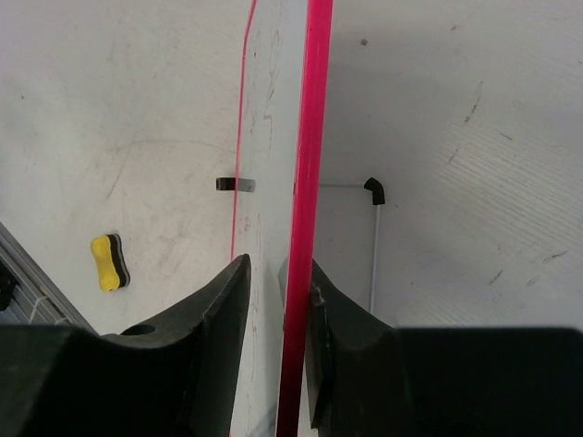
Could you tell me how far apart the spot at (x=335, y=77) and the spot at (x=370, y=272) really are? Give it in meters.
0.183 m.

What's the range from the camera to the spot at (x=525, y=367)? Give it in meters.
0.033 m.

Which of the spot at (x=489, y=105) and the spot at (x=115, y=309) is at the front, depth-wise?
The spot at (x=489, y=105).

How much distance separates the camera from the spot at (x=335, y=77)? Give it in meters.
0.337 m.

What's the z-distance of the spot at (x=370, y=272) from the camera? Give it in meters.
0.333 m.

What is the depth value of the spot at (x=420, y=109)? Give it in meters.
0.306 m.

